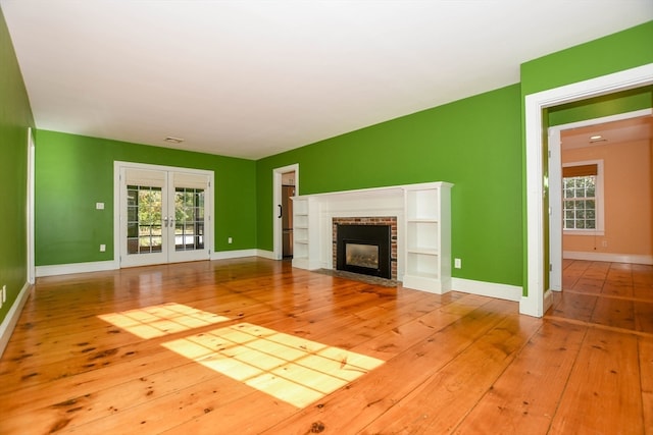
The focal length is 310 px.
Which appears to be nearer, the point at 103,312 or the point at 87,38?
the point at 87,38

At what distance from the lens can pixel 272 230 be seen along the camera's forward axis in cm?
717

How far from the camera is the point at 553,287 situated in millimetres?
4008

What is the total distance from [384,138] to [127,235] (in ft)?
16.8

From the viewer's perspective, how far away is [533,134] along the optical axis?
2.95 m

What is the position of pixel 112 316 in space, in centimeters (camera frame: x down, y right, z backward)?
(96, -207, -302)

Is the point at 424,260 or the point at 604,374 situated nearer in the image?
the point at 604,374

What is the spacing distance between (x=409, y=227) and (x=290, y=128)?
2546 mm

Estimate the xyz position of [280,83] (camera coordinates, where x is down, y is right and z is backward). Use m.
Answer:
(-1.48, -0.51, -3.43)

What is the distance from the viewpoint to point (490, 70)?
10.5ft

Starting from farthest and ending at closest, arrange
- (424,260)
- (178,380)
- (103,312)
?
1. (424,260)
2. (103,312)
3. (178,380)

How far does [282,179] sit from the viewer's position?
738 centimetres

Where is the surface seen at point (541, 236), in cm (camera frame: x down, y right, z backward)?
(18, 203, -295)

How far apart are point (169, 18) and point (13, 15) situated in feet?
3.68

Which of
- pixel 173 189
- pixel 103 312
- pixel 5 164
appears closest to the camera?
pixel 5 164

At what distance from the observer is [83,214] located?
18.1 ft

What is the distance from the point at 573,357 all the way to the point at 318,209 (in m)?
4.30

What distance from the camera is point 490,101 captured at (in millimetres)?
3695

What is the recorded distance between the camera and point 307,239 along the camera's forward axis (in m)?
5.98

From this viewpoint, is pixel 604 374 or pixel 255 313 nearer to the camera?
pixel 604 374

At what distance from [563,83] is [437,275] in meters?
2.41

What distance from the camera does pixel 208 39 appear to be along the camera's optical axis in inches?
102

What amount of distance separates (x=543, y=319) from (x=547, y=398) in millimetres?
1509
